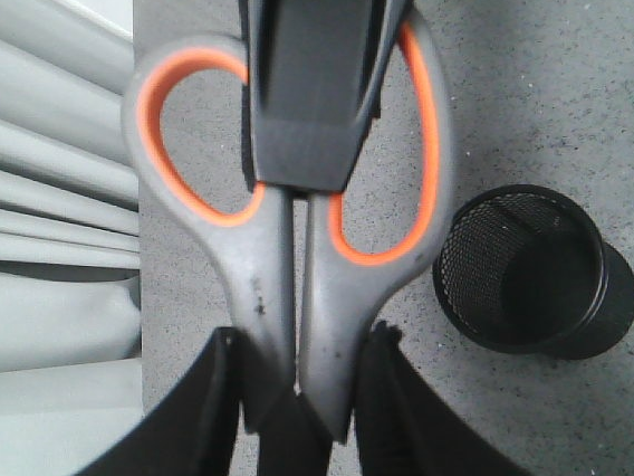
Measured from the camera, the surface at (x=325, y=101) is 4.1 inches away.
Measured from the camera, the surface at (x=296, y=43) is 4.1 inches away.
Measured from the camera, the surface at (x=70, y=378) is 22.2 inches away.
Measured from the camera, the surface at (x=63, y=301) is 24.8 inches away.
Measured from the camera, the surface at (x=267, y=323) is 4.4 inches away.
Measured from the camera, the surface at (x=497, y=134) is 16.8 inches away.
